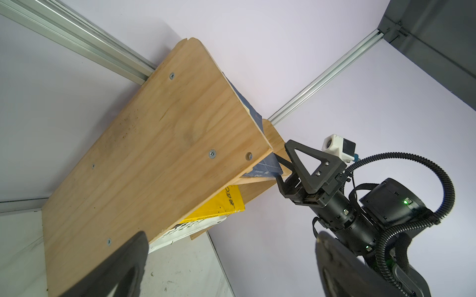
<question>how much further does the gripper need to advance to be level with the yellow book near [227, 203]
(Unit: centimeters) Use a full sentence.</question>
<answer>Measured along the approach axis, the fingertips are short of the yellow book near [227, 203] by 19.4 cm.</answer>
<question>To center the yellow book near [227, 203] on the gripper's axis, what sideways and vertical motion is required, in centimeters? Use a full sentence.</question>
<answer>The sideways and vertical offset from the gripper's axis to the yellow book near [227, 203] is 1.0 cm left and 16.2 cm down.</answer>
